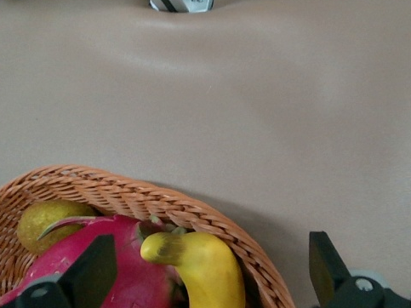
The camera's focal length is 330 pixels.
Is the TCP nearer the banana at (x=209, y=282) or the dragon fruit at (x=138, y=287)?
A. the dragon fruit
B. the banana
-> B. the banana
